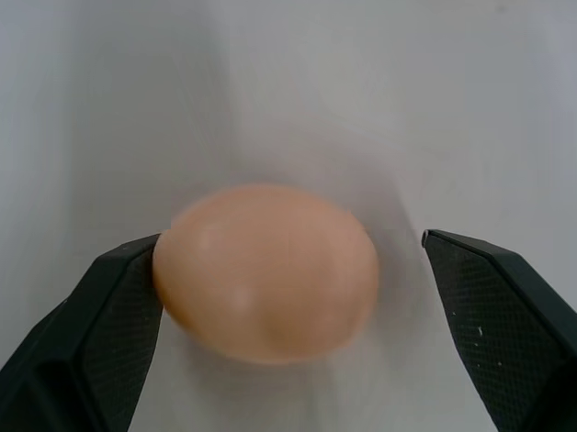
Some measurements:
Pick the nearer of the loose egg seen at [268, 271] and the spot at [316, 393].
Answer: loose egg seen at [268, 271]
Say the depth of the spot at [65, 90]. [centimetres] Leave out the unit.
Answer: 12.6
Along the optical axis, what's the offset from the spot at [288, 334] to the spot at [70, 237]? [centimetres] Leave out the unit.
Answer: 2.8
In three-dimensional space, how far apart are the spot at [288, 334] and the loose egg seen at [268, 271]? [centimetres] Leave out the unit.
Answer: 1.4
camera to the spot at [112, 272] distance pls
[centimetres] Leave out the unit.
Answer: 6.8
Please give distance of the spot at [143, 342] from the spot at [316, 393]. [centimetres] Leave out the unit.
Answer: 4.9
